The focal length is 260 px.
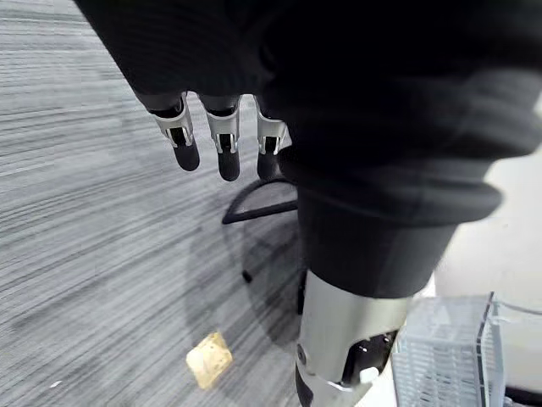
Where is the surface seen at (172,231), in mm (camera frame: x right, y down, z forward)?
(-283, 53, 689)

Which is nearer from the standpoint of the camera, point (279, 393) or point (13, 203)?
point (13, 203)

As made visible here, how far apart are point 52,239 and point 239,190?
1.608 feet

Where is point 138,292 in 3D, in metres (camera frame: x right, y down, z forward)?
(-0.332, 0.191, 0.615)

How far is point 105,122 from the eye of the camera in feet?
1.993

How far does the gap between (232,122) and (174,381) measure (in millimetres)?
731

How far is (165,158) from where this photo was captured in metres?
0.699

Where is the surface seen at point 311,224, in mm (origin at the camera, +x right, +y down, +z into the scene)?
(8, 3, 63)

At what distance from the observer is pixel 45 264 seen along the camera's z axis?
50.4 cm

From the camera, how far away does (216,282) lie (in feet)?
2.504

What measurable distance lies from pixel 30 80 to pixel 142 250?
41.8 cm

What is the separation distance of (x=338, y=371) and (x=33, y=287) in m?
0.645

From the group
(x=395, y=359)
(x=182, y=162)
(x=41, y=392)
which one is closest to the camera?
(x=182, y=162)

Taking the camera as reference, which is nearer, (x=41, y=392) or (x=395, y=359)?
(x=41, y=392)

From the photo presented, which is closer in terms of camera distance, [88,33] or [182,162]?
[182,162]

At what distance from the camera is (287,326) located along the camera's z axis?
949mm

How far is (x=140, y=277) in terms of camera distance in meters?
0.621

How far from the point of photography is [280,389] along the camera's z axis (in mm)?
893

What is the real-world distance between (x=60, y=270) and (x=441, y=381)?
880 mm

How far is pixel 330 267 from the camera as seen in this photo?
64 millimetres

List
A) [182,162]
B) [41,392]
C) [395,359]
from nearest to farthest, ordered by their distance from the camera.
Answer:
[182,162]
[41,392]
[395,359]

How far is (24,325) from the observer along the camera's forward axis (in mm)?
473

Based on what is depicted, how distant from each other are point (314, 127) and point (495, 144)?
0.105 feet
